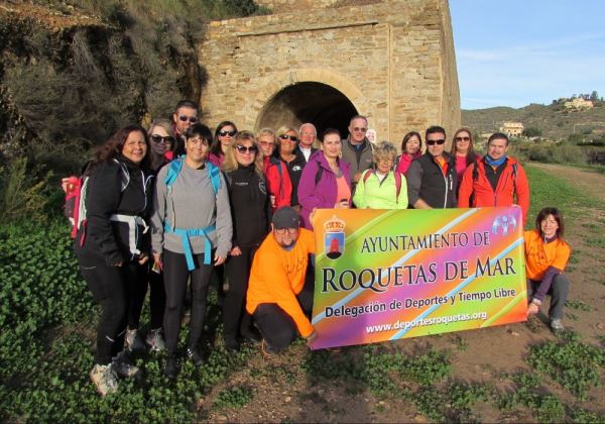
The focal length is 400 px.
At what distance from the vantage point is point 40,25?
7.51m

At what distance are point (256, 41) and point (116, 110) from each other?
4660 mm

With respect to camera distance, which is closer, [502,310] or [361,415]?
[361,415]

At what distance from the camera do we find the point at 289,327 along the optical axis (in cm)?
338

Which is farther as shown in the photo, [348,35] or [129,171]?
[348,35]

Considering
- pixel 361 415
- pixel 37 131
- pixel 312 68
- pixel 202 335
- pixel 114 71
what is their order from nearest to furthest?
pixel 361 415 < pixel 202 335 < pixel 37 131 < pixel 114 71 < pixel 312 68

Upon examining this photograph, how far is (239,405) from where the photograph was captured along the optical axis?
294 cm

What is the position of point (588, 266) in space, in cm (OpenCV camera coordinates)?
(455, 86, 643)

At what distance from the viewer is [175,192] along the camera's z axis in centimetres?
312

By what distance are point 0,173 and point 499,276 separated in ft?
22.3

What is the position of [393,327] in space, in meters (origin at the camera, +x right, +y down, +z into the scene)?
(0.86, 1.09, 3.80)

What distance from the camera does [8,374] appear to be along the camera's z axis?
128 inches

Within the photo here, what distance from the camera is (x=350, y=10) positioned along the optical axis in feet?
34.9

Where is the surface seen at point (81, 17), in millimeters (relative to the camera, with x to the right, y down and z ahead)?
(-4787, -4198, 8742)

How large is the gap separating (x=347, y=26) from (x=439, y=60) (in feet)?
8.52

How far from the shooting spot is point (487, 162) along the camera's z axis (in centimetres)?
454

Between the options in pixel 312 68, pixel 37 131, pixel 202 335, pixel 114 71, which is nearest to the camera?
pixel 202 335

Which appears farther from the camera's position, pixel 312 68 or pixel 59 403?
pixel 312 68

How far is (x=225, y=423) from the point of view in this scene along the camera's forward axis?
9.11ft

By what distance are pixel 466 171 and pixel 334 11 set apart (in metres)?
7.80

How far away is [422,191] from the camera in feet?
14.9

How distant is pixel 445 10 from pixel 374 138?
15.4 ft

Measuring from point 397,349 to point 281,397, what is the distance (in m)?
1.23
